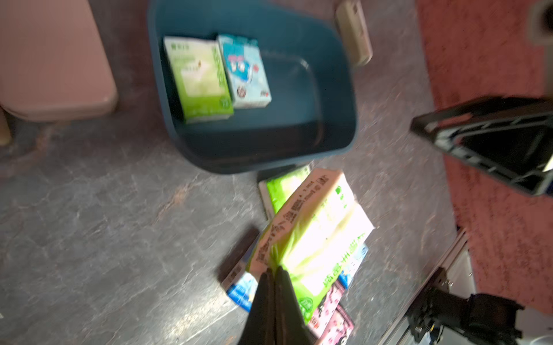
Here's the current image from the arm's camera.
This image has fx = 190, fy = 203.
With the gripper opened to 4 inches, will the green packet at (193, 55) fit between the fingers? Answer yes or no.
yes
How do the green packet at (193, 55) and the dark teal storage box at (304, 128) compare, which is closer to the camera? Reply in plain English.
The green packet is in front.
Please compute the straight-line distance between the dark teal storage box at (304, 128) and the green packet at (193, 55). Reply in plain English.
Roughly 7 inches.
